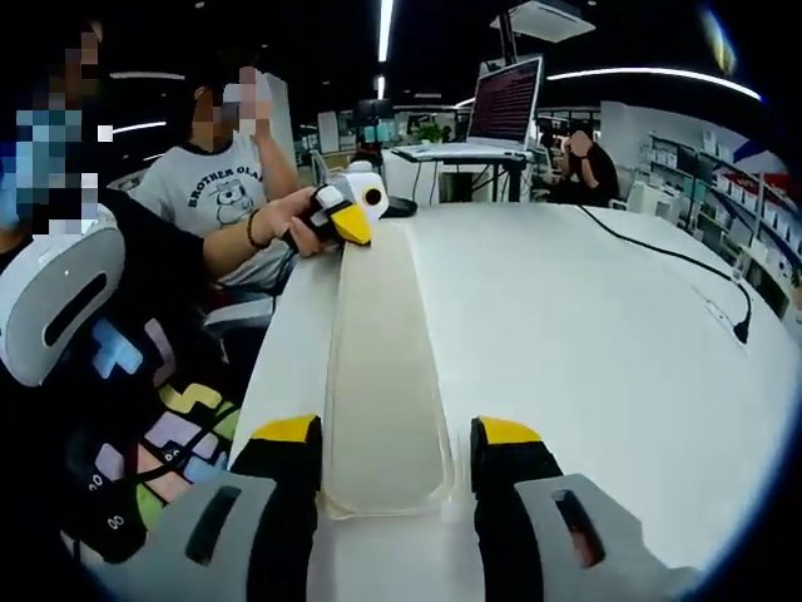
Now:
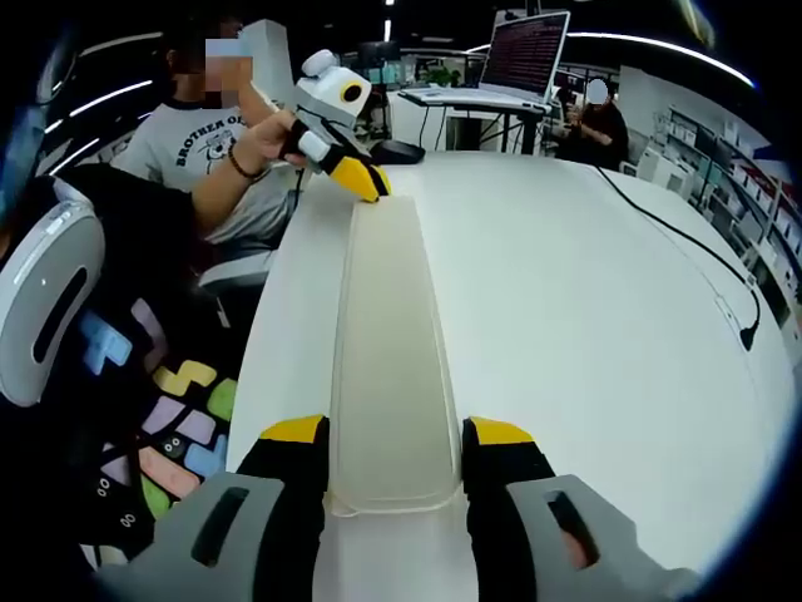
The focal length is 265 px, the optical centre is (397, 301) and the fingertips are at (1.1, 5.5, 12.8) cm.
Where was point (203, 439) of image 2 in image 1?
[205, 454]
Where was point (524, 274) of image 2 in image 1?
[512, 303]
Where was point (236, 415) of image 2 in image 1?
[237, 434]
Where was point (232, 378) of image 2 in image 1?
[236, 404]
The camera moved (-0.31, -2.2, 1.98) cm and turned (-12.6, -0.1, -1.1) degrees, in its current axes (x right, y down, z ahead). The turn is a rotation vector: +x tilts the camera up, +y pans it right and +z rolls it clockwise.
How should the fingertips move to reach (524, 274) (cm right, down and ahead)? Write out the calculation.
Same point in image 1: (512, 303)
Lens distortion: too large to triangulate
Estimated depth ≈ 20.6 cm
Right of the camera ≈ 10.8 cm
Down from the camera ≈ -2.3 cm
Offset = (right, down, depth) - fingertips = (10.8, -2.3, 20.6) - (1.1, 5.5, 12.8) = (9.7, -7.8, 7.8) cm
Between the fingers? no
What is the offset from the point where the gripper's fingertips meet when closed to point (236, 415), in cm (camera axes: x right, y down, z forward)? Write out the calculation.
Same point in image 1: (237, 434)
Lens distortion: large, but it mostly cancels out here
Without the rotation = (237, 434) rotated by (12.6, 0.1, 1.1) degrees = (248, 364)
Shift in y = 364 - 415 = -51 px
Pixels from centre = 364 - 301 = 63 px
Depth = (focal length * move down - pixels from centre * move ahead) / shift = (265 * (-2.2) - 63 * 1.98) / (-51) = (-583 - 124.74) / (-51) = -707.74 / (-51) = 13.9 cm
Right of the camera ≈ -10.7 cm
Down from the camera ≈ 7.6 cm
Offset = (right, down, depth) - fingertips = (-10.7, 7.6, 13.9) - (1.1, 5.5, 12.8) = (-11.8, 2.1, 1.1) cm
Between the fingers? no
